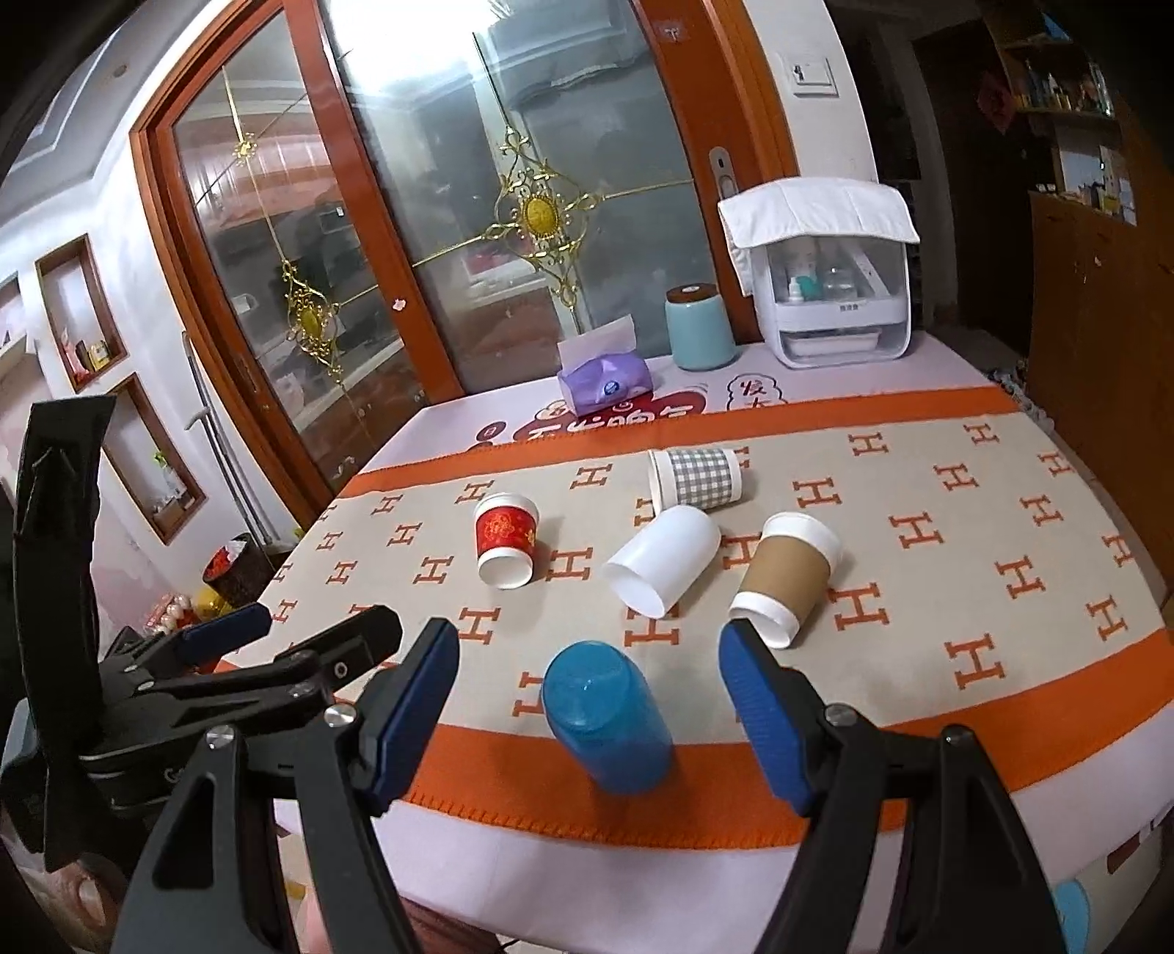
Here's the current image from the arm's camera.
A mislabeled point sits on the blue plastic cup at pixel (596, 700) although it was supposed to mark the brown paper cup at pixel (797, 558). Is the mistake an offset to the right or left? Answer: left
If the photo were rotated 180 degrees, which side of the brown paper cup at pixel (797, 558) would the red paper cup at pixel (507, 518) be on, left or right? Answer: right
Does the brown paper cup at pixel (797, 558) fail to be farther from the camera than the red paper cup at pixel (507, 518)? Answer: yes
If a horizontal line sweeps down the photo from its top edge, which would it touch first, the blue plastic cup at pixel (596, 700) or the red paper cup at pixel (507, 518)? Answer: the red paper cup
